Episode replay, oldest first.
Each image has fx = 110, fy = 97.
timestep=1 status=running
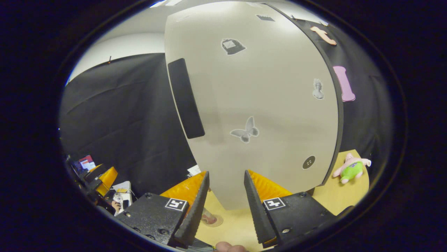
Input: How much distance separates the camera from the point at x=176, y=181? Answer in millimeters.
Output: 911
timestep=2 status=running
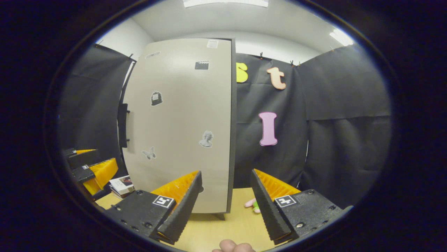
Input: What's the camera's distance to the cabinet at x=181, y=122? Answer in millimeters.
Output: 269
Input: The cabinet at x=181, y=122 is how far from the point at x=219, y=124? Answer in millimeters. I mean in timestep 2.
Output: 96
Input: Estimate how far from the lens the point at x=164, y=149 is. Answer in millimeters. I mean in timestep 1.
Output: 860
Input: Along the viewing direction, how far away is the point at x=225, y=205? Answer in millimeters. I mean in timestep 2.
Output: 294
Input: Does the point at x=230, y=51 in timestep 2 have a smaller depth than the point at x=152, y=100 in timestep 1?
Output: Yes
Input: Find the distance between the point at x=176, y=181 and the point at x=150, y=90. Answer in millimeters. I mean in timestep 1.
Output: 1002
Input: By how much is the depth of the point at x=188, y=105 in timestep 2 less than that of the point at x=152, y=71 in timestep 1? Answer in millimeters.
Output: 521
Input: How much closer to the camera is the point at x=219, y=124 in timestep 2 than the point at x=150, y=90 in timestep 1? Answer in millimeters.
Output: 540
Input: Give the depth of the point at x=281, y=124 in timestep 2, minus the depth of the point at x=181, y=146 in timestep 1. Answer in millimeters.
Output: -112
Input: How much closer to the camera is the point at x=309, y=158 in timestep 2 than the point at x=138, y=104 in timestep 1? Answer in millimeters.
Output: 113
